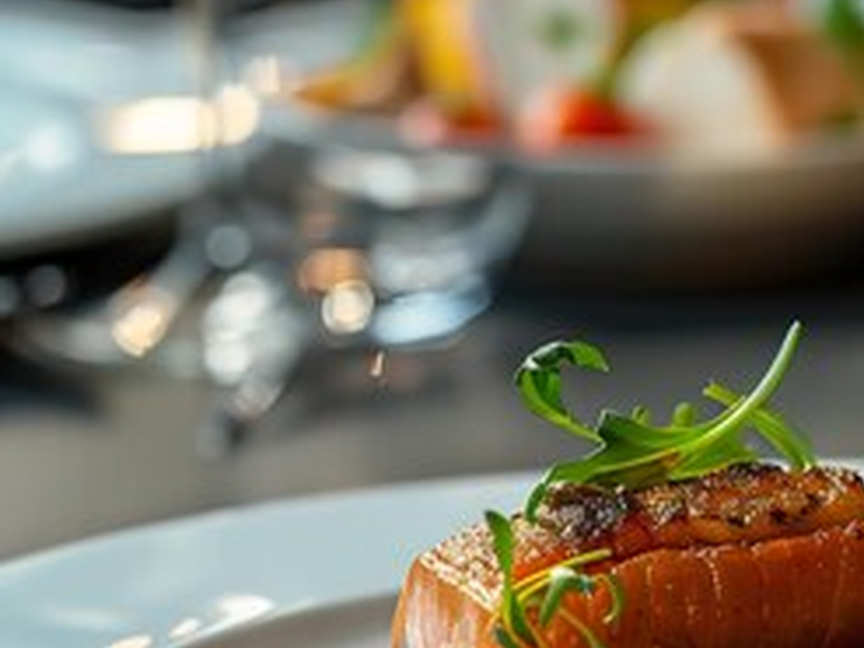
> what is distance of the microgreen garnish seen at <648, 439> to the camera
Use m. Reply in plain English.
Roughly 1.050 meters from the viewpoint.
